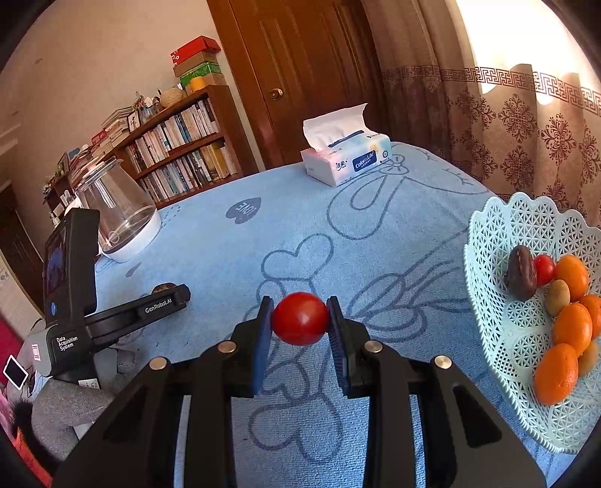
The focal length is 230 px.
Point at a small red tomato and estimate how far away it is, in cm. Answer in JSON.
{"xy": [301, 317], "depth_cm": 10.4}
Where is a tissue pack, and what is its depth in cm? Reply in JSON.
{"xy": [345, 149], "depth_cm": 31.5}
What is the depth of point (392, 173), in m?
0.32
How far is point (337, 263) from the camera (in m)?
0.21
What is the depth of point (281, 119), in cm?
117.7
